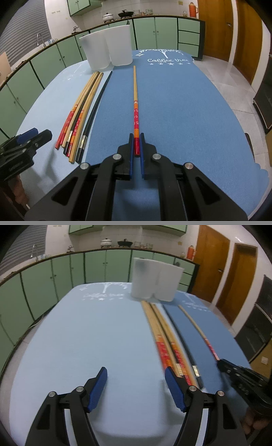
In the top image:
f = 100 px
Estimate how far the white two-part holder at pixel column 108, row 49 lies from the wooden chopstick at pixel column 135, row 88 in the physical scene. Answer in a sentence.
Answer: The straight-line distance between the wooden chopstick at pixel column 135, row 88 and the white two-part holder at pixel column 108, row 49 is 168mm.
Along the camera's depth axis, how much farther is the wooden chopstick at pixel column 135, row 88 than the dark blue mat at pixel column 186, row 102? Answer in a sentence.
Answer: Subtracting the depth of the dark blue mat at pixel column 186, row 102 from that of the wooden chopstick at pixel column 135, row 88 gives 34mm.
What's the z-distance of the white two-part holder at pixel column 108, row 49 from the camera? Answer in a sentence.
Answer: In this image, the depth of the white two-part holder at pixel column 108, row 49 is roughly 256mm.
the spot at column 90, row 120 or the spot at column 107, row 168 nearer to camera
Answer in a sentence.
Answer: Of the two, the spot at column 90, row 120 and the spot at column 107, row 168, the one nearest the camera is the spot at column 107, row 168.
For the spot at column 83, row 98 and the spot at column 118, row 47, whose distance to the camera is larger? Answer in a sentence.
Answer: Depth comparison of the spot at column 83, row 98 and the spot at column 118, row 47: the farther is the spot at column 118, row 47.
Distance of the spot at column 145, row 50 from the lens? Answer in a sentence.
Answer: From the viewpoint of this photo, the spot at column 145, row 50 is 366mm away.
